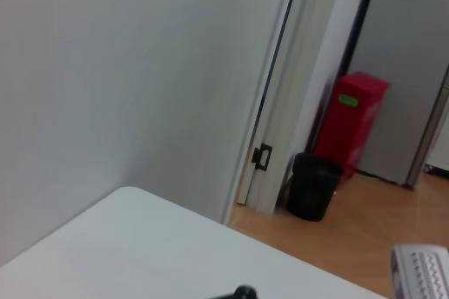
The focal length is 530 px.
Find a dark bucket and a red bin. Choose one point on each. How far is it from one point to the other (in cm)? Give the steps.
Dark bucket: at (313, 185), depth ≈ 235.4 cm
Red bin: at (350, 122), depth ≈ 267.0 cm
Offset in the image plane ≈ 38.7 cm
Depth offset = 267.0 − 235.4 = 31.6 cm
Distance = √(offset in the image plane² + depth offset²) = √(38.7² + 31.6²) = 50.0 cm
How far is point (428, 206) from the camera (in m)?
2.801
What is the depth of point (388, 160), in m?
2.988
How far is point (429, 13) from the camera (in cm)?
276.3
